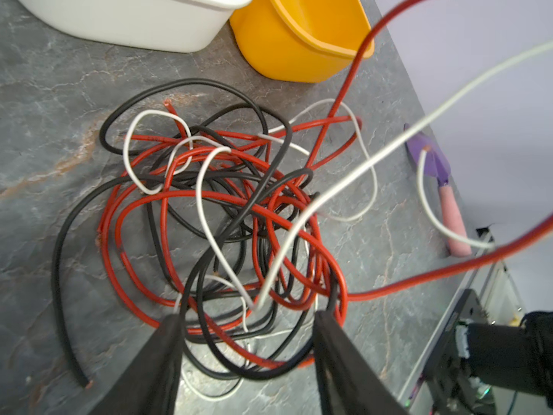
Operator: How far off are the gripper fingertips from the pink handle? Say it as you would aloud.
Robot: four hundred thirty-two millimetres
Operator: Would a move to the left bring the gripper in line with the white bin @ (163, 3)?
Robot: yes
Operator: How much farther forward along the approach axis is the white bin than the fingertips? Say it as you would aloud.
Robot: one hundred nineteen millimetres
